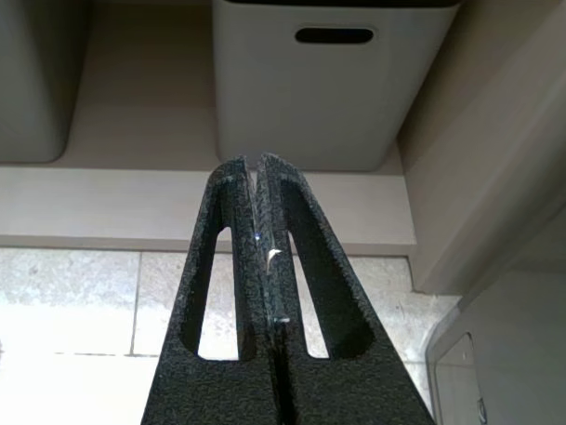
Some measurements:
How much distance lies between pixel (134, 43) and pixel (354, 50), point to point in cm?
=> 42.7 cm
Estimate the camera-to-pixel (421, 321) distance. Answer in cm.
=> 75.4 cm
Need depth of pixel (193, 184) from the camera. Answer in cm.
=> 77.0 cm
